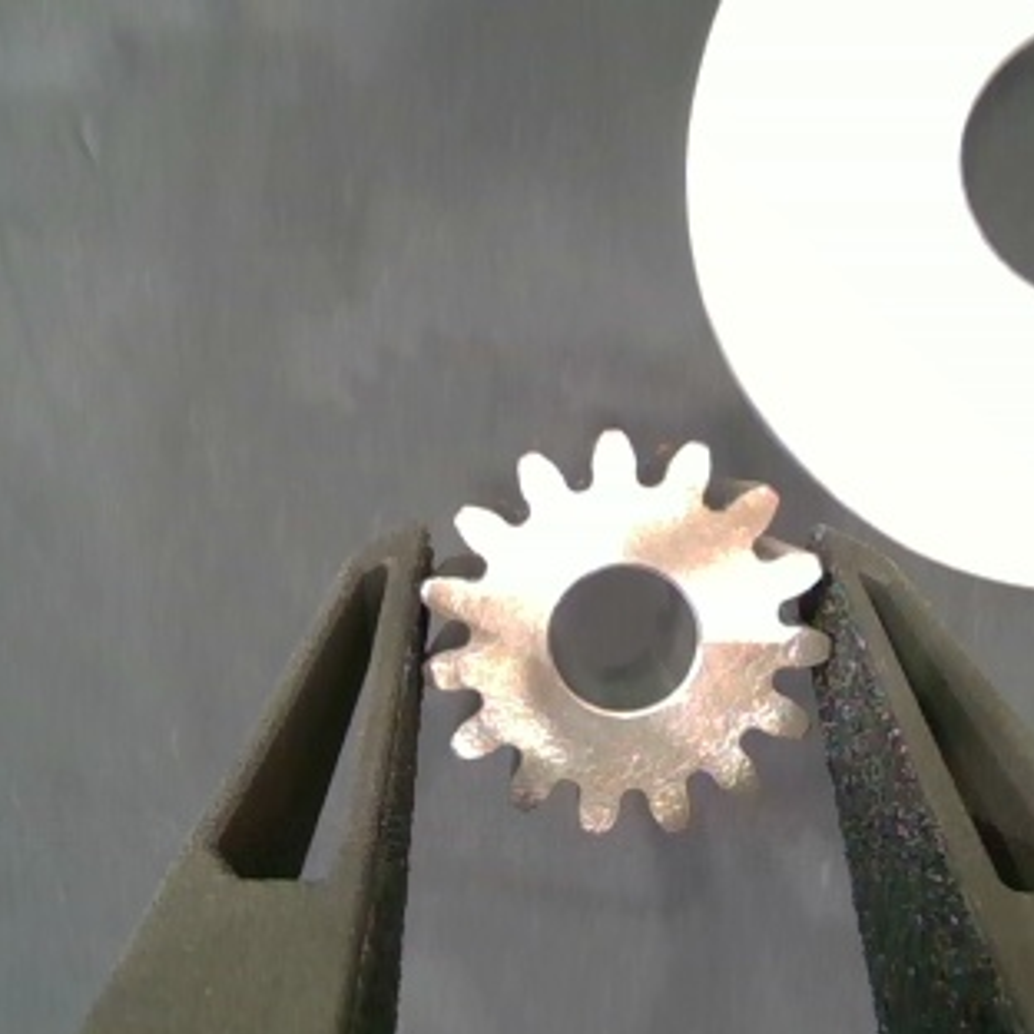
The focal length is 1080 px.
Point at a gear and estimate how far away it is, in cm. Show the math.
Position in the image: (631, 525)
Opposite edges: (626, 435), (626, 793)
Size in pixels = 793 - 435 = 358 px
Physical size: about 3.6 cm
Distance from the camera = focal length * physical size / size in pixels = 1080 * 3.6 / 358 = 10.9 cm
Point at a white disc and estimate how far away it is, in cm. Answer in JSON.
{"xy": [976, 402], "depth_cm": 18.8}
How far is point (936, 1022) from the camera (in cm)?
8.2
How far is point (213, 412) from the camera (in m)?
0.20
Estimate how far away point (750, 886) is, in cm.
20.3
